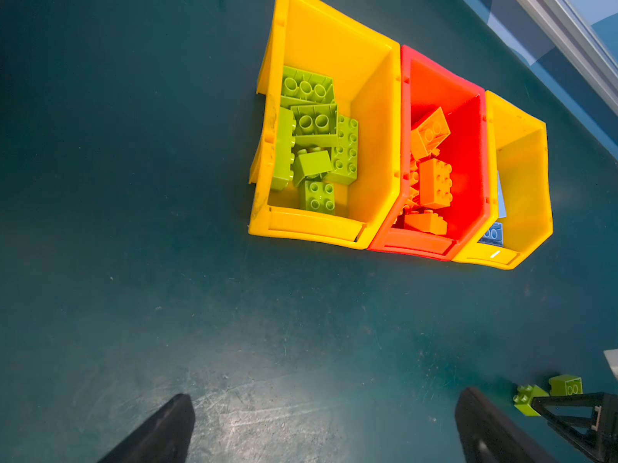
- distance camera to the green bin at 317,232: 24 centimetres
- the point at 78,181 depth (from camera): 21 centimetres
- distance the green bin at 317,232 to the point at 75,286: 19 centimetres
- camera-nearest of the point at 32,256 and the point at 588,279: the point at 32,256
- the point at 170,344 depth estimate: 22 centimetres
